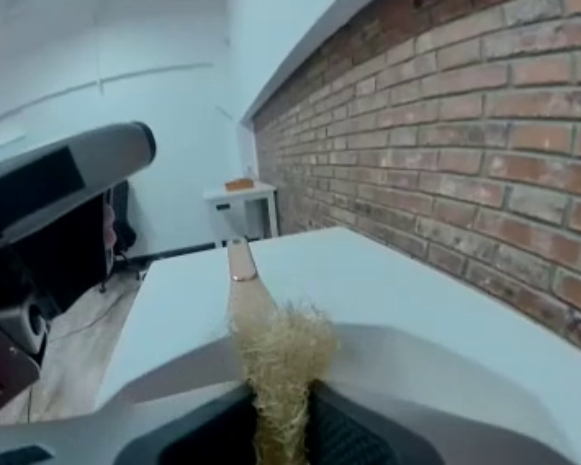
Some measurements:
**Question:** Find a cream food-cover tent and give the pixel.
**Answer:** no cream food-cover tent visible

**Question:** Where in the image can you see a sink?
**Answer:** not found

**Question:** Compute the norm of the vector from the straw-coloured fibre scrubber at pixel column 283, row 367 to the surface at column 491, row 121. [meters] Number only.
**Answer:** 0.58

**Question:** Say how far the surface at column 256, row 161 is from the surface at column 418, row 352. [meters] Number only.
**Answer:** 2.84

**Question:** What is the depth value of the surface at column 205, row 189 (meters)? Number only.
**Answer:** 2.73

